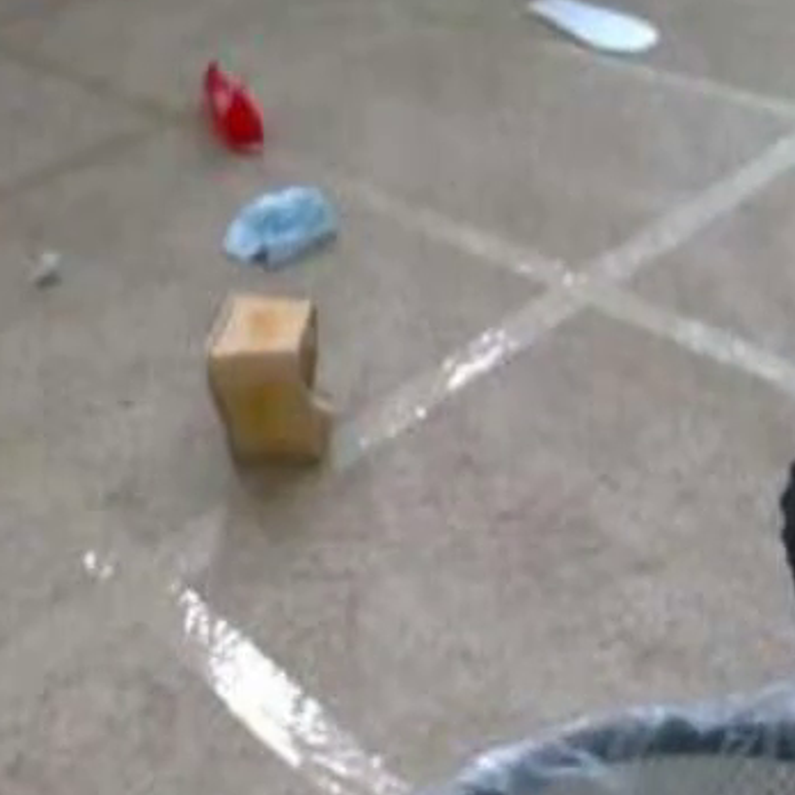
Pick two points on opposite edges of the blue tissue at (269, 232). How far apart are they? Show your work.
Real size ≈ 12.2 cm
Opposite edges: (227, 254), (329, 202)
Size in pixels = √((329 − 227)² + (254 − 202)²) = 114 px
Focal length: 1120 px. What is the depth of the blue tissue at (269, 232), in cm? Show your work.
Depth = focal length × real size ÷ size in pixels = 1120 × 12.2 ÷ 114 = 119.9 cm
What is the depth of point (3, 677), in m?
0.77
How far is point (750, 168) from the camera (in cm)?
133.2
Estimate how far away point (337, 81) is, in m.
1.66
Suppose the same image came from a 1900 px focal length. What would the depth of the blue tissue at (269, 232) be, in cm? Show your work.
Depth = focal length × real size ÷ size in pixels = 1900 × 12.2 ÷ 114 = 203.3 cm
